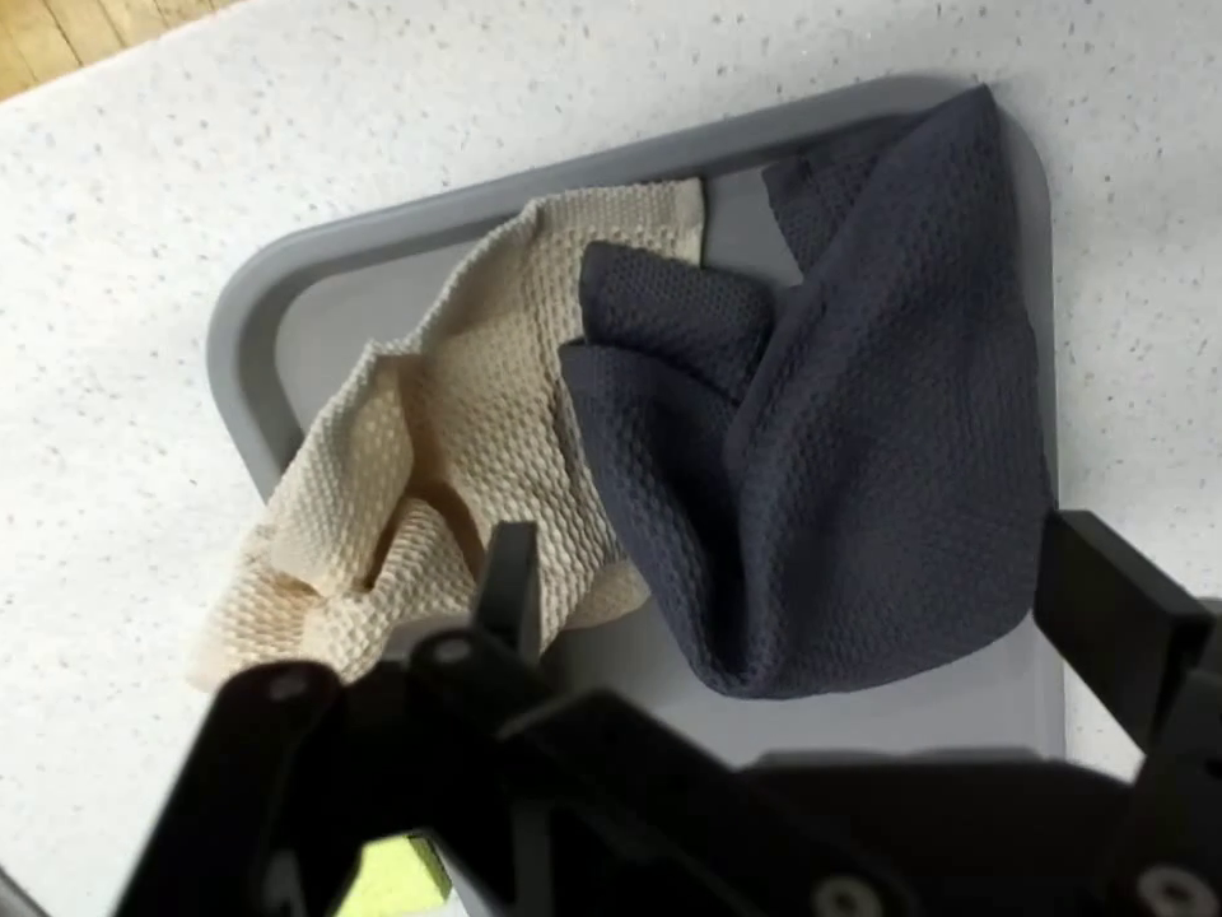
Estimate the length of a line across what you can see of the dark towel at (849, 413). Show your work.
Real size ≈ 16.4 cm
Edge pixels: (604, 498), (1035, 350)
Size in the image = √((1035 - 604)² + (498 - 350)²) = 456 px
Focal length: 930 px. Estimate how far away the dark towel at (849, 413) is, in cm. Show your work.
Distance from the camera = focal length · real size / size in the image = 930 · 16.4 / 456 = 33.4 cm
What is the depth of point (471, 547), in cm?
33.1
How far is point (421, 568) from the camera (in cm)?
30.9
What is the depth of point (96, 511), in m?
0.375
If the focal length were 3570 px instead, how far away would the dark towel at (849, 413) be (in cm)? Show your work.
Distance from the camera = focal length · real size / size in the image = 3570 · 16.4 / 456 = 128.4 cm
